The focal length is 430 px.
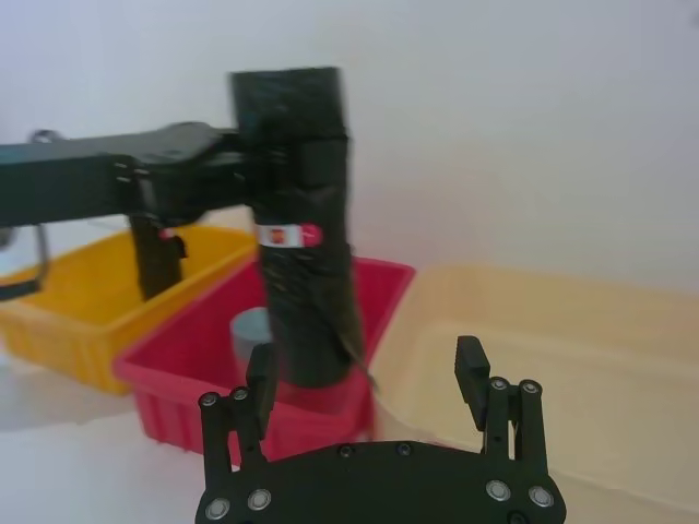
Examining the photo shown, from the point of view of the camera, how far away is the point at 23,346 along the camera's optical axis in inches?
16.01

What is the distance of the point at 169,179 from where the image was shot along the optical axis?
6.16 inches

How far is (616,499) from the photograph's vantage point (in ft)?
0.66

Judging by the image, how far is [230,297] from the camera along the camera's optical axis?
435 mm

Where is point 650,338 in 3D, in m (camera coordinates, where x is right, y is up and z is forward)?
(0.286, -0.072, 0.400)

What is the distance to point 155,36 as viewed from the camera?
0.56 metres

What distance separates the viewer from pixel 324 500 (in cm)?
10.1

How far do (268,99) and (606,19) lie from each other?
1.065ft

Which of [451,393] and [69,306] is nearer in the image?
[451,393]

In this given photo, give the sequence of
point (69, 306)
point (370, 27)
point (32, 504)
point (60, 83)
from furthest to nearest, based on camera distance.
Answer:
1. point (60, 83)
2. point (69, 306)
3. point (370, 27)
4. point (32, 504)

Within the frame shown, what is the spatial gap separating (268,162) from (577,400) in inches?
13.61

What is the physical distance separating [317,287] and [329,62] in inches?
13.37

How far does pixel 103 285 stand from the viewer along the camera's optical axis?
0.53 m

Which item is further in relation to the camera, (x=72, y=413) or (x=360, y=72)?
(x=360, y=72)

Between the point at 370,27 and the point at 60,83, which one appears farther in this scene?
the point at 60,83

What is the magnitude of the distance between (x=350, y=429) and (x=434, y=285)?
0.23 meters

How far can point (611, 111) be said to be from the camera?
367 millimetres

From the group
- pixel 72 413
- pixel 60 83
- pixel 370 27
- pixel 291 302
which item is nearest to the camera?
pixel 291 302

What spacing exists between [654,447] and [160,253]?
0.49m

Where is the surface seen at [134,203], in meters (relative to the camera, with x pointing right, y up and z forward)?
(-0.087, 0.024, 0.176)

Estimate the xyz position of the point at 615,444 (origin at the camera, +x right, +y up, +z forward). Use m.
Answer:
(0.210, -0.142, 0.332)

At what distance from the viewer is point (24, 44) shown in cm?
69.0

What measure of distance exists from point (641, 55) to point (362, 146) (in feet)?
0.90
